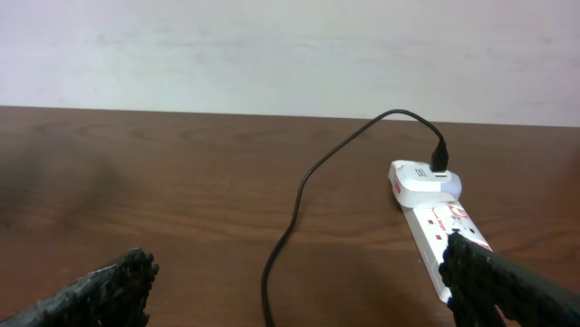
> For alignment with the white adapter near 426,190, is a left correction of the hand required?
no
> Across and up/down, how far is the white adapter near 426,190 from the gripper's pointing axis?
right by 15.1 centimeters; down by 9.0 centimeters
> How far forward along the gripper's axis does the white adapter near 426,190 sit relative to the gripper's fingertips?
20.9 centimeters
